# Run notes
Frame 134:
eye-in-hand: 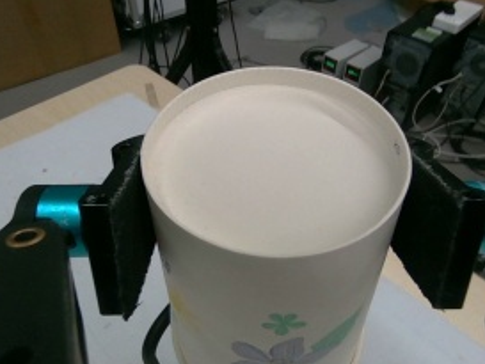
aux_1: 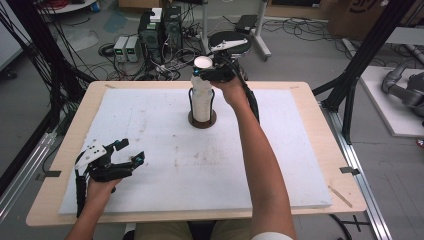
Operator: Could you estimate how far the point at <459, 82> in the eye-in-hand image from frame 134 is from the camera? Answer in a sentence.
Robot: The point at <459, 82> in the eye-in-hand image from frame 134 appears at a camera distance of 144.6 centimetres.
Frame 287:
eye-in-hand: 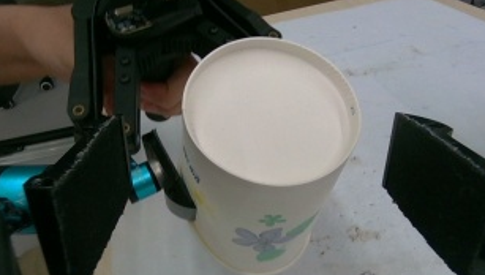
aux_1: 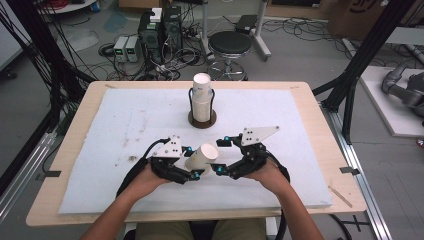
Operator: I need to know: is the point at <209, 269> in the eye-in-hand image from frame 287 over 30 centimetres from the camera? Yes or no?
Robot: No.
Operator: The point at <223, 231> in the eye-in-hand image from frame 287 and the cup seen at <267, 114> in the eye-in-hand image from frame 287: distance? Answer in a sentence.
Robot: A straight line from the point at <223, 231> in the eye-in-hand image from frame 287 to the cup seen at <267, 114> in the eye-in-hand image from frame 287 would be 5.5 centimetres long.
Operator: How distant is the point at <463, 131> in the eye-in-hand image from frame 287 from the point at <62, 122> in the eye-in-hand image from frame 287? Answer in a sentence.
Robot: The real-world distance between the point at <62, 122> in the eye-in-hand image from frame 287 and the point at <463, 131> in the eye-in-hand image from frame 287 is approximately 149.5 centimetres.
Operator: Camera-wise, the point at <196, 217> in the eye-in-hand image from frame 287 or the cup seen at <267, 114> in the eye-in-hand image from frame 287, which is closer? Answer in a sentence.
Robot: Looking at the point at <196, 217> in the eye-in-hand image from frame 287 and the cup seen at <267, 114> in the eye-in-hand image from frame 287, what sits nearer the lens is the cup seen at <267, 114> in the eye-in-hand image from frame 287.
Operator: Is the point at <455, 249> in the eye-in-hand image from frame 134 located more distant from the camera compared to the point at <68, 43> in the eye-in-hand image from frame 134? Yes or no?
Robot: No.
